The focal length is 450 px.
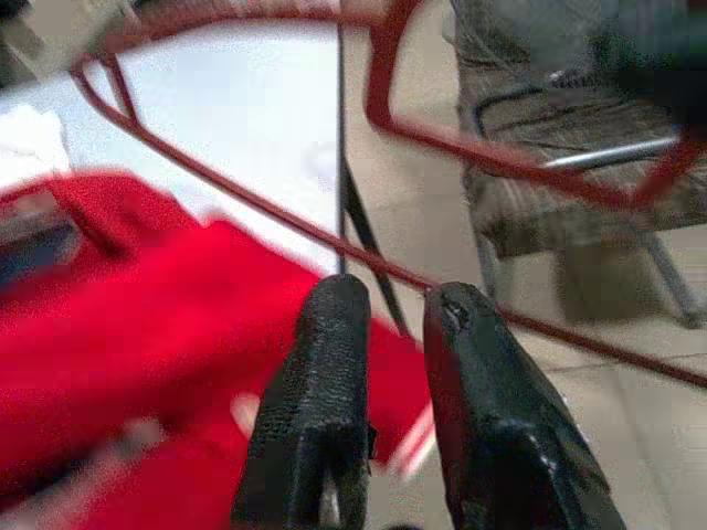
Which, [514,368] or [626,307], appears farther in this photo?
[626,307]

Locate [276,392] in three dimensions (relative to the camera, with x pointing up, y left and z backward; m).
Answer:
(-0.018, 0.011, -0.064)

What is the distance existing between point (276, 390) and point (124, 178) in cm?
25.3

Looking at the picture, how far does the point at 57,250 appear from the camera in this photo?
245mm

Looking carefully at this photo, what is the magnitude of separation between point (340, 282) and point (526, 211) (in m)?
0.622

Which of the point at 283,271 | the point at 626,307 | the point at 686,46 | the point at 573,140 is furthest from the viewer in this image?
the point at 626,307

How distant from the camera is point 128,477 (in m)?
0.171

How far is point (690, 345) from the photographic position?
0.839m

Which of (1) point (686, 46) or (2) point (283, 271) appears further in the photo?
(2) point (283, 271)

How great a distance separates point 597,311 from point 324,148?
808 mm

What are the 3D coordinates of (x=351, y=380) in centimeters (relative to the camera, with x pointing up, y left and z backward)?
(-1.7, 0.0, -6.4)

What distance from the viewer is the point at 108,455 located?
0.177 metres

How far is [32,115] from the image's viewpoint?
1.743 ft

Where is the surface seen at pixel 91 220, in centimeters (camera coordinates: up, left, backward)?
(2.4, 14.5, -24.6)

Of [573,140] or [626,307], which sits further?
[626,307]

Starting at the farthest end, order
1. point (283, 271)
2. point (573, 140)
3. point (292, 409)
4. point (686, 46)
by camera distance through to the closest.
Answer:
point (573, 140), point (283, 271), point (686, 46), point (292, 409)

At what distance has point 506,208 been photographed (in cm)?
65.9

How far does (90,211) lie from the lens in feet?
0.810

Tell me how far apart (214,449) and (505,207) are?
22.87 inches

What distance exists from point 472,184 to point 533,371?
740mm

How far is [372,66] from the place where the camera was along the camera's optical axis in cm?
11.8

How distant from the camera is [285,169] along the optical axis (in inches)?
12.66

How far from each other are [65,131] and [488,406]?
553 mm
